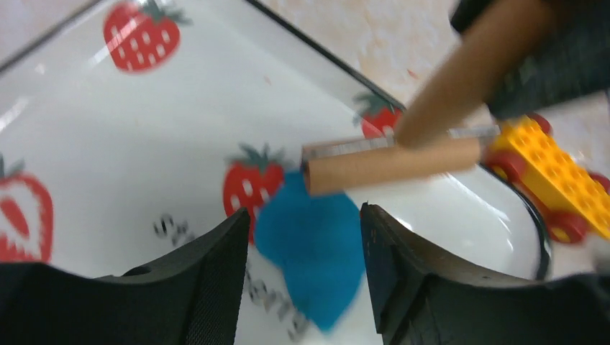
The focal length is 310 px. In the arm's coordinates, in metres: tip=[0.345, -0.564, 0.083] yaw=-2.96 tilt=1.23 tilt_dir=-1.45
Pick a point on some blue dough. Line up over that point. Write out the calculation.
Blue dough: at (308, 237)
Spot straight below the gripper: (295, 230)
Offset right in the picture ≈ 0.007 m
Offset up in the picture ≈ -0.004 m
Picture right, in the arm's axes = (cos(yaw), sin(yaw)) = (cos(-2.96), sin(-2.96)) = (-0.984, -0.181)
Picture up, in the arm's axes = (-sin(yaw), cos(yaw)) = (0.181, -0.984)
Move = offset right × picture right + offset up × picture up = 0.007 × (-0.984, -0.181) + (-0.004) × (0.181, -0.984) = (-0.008, 0.003) m
New position = tip + move = (0.345, -0.564) + (-0.008, 0.003) = (0.337, -0.561) m
Length of the move = √((-0.008)² + 0.003²) = 0.009 m
Lined up before moving (within 0.02 m)? 0.009 < 0.02, so yes
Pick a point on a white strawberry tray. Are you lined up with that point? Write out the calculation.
White strawberry tray: at (128, 118)
Spot straight below the gripper: (295, 230)
Offset right in the picture ≈ -0.109 m
Offset up in the picture ≈ 0.065 m
Picture right, in the arm's axes = (cos(yaw), sin(yaw)) = (cos(-2.96), sin(-2.96)) = (-0.984, -0.181)
Picture up, in the arm's axes = (-sin(yaw), cos(yaw)) = (0.181, -0.984)
Move = offset right × picture right + offset up × picture up = -0.109 × (-0.984, -0.181) + 0.065 × (0.181, -0.984) = (0.119, -0.044) m
New position = tip + move = (0.345, -0.564) + (0.119, -0.044) = (0.464, -0.608) m
Length of the move = √(0.119² + (-0.044)²) = 0.127 m
Lined up (within 0.02 m)? 0.127 ≥ 0.02, so no
